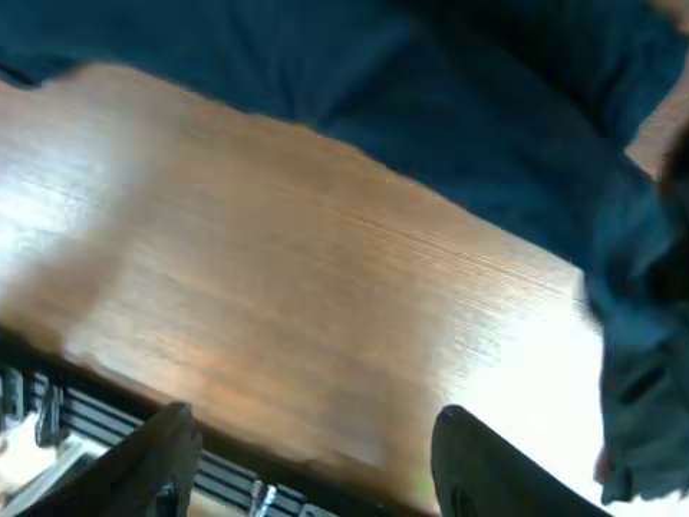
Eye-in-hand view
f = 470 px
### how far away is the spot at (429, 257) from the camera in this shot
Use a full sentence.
The camera is separated from the spot at (429, 257) by 331 mm.

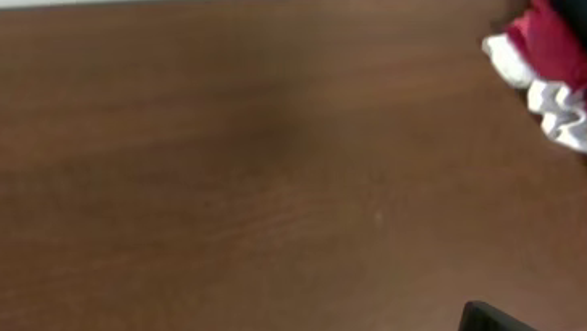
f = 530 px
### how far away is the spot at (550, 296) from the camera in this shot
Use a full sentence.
The camera is separated from the spot at (550, 296) by 496 mm.

